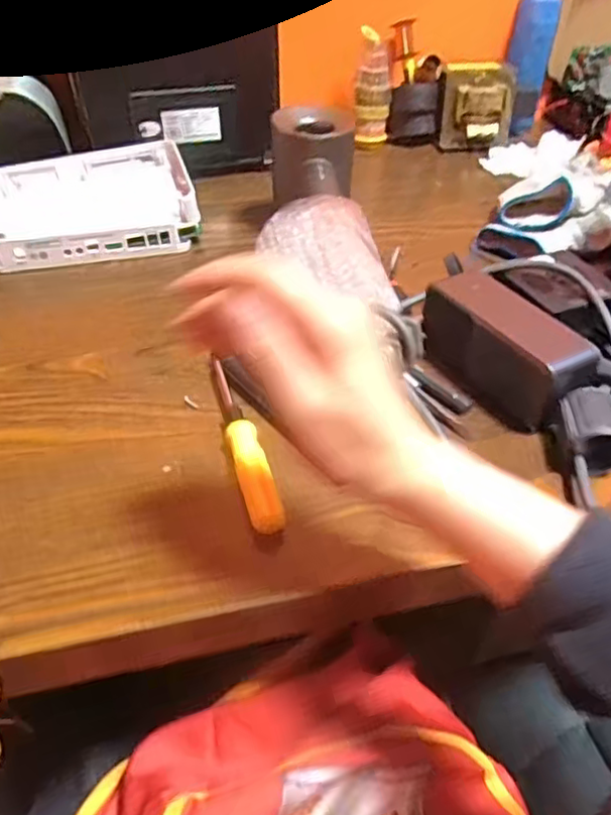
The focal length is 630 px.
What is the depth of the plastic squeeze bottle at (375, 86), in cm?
76.1
